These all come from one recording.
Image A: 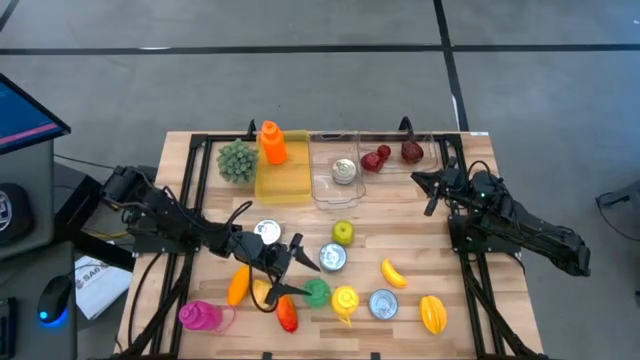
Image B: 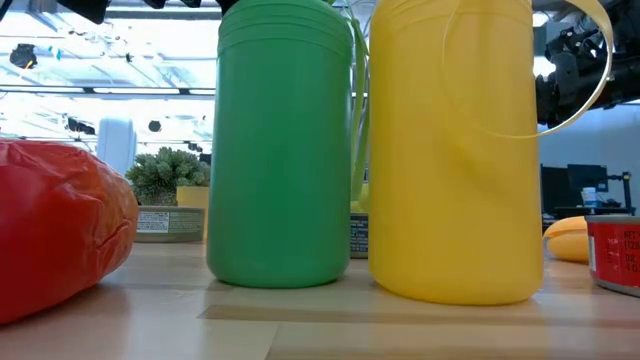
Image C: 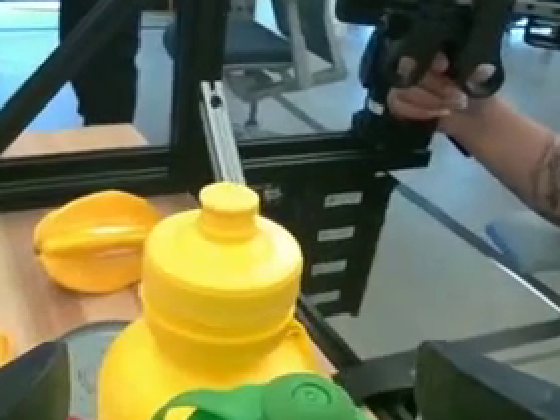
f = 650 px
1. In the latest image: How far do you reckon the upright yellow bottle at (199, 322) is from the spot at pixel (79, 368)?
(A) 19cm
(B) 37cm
A
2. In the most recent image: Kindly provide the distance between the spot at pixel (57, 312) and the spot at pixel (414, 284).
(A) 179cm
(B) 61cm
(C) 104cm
A
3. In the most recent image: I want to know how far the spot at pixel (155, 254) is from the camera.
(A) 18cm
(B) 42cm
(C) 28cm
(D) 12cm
A
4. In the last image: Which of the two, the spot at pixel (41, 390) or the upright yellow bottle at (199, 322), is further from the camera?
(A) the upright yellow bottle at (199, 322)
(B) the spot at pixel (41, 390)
A
